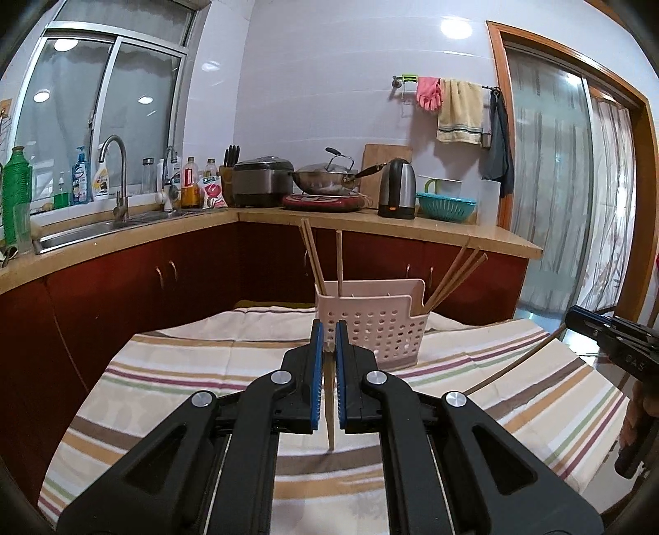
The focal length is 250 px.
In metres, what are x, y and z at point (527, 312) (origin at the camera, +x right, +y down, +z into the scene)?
(1.371, 0.324, 1.358)

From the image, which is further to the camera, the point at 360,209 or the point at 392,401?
the point at 360,209

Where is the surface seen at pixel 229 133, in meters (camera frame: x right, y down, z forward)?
(-0.704, -0.924, 1.493)

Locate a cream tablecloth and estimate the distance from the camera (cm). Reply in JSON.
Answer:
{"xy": [173, 371], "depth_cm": 34.5}

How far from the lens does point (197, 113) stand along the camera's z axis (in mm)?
1192

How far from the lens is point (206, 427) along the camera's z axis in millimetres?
53

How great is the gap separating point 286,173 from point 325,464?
114.0 centimetres

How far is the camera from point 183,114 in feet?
3.675

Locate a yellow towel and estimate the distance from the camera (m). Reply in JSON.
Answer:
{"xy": [460, 109], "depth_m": 0.926}

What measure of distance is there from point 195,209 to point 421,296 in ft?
3.551

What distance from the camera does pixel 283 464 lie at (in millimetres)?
224

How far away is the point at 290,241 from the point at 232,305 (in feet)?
1.275

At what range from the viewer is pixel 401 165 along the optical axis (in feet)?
2.774

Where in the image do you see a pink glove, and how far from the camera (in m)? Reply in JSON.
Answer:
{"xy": [428, 93], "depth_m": 0.944}

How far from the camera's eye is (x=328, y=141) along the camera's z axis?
132.2 centimetres

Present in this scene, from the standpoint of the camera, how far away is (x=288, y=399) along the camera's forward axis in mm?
69

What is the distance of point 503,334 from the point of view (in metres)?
0.490

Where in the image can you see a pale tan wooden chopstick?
(330,412)

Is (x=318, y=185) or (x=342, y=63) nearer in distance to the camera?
(x=318, y=185)

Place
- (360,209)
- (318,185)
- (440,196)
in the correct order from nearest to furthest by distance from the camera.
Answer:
1. (440,196)
2. (318,185)
3. (360,209)

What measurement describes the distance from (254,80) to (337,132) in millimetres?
795
